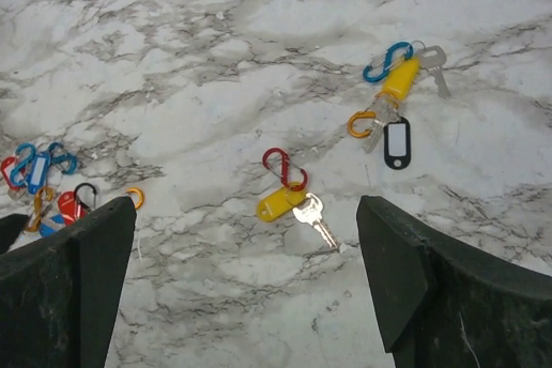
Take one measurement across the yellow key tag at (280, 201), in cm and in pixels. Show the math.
Actual size ≈ 4.8 cm
Edge pixels: (258, 215), (304, 188)
Size in the image = sqrt((304 - 258)^2 + (215 - 188)^2) = 53 px
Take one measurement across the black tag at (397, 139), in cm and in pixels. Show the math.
Actual size ≈ 4.2 cm
Edge pixels: (397, 122), (397, 169)
Size in the image = 169 - 122 = 47 px
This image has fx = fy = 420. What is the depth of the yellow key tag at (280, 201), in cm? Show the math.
Depth = focal length * actual size / size in the image = 420 * 4.8 / 53 = 38.0 cm
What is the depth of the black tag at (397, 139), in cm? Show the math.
Depth = focal length * actual size / size in the image = 420 * 4.2 / 47 = 37.5 cm
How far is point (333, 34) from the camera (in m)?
0.42
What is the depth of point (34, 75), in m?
0.52
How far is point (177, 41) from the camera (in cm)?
47.1
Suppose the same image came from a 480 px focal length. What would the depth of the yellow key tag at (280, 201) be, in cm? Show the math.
Depth = focal length * actual size / size in the image = 480 * 4.8 / 53 = 43.5 cm
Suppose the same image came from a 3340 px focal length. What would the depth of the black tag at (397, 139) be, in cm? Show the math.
Depth = focal length * actual size / size in the image = 3340 * 4.2 / 47 = 298.5 cm
